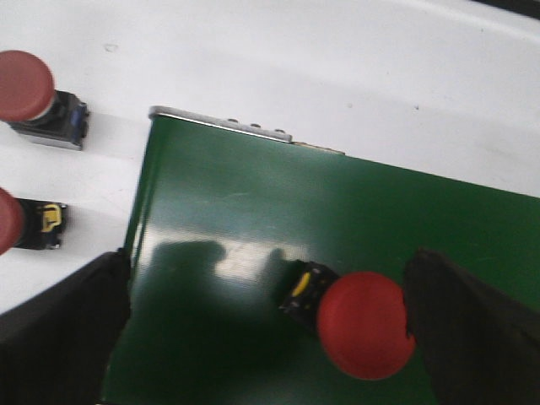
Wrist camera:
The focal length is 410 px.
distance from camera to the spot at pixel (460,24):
0.349 m
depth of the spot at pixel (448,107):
0.334 m
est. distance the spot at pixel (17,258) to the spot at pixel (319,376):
0.200 m
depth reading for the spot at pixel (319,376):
0.218 m
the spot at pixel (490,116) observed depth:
0.338 m
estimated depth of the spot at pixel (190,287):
0.214 m
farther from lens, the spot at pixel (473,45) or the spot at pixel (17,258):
the spot at pixel (473,45)
